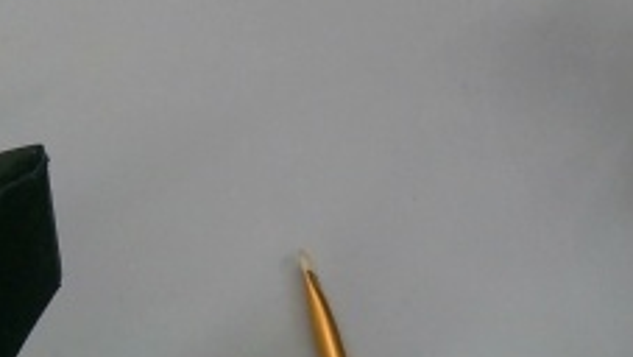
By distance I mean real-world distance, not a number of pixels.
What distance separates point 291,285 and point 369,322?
2.6 cm

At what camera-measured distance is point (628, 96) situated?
278 mm

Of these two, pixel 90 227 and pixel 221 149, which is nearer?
pixel 90 227

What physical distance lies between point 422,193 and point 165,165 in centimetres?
9.1

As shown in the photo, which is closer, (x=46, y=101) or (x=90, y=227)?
(x=90, y=227)

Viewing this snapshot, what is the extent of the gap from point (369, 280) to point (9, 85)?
0.488 ft

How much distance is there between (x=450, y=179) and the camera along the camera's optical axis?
22.6 cm

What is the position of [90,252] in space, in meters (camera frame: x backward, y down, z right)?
(-0.180, 0.022, -0.068)

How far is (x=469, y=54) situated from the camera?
0.921 ft

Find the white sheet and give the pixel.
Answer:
(257,32)

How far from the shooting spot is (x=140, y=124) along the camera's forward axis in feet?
0.714

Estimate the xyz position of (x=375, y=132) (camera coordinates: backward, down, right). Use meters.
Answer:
(-0.236, -0.018, 0.022)

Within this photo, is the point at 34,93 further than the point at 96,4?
No

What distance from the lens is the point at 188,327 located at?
0.171 metres

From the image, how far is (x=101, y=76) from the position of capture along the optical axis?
0.230 meters

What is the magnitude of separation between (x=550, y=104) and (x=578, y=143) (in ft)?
0.076

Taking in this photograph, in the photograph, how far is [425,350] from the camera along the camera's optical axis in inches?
7.08

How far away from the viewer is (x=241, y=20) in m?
0.268
